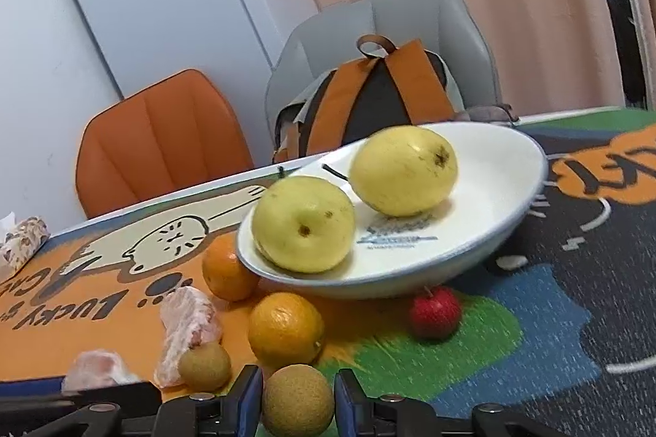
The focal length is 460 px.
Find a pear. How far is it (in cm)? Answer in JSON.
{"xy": [404, 168], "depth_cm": 26.9}
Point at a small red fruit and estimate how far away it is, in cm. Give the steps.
Location: (435, 315)
Opposite edges: (436, 287), (436, 339)
Size in pixels = 339 - 287 = 52 px
Actual size ≈ 2.5 cm
Distance from the camera = focal length × actual size / size in pixels = 460 × 2.5 / 52 = 22.1 cm
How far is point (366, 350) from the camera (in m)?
0.226
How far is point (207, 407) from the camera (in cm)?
10.2
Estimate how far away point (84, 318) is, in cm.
39.4
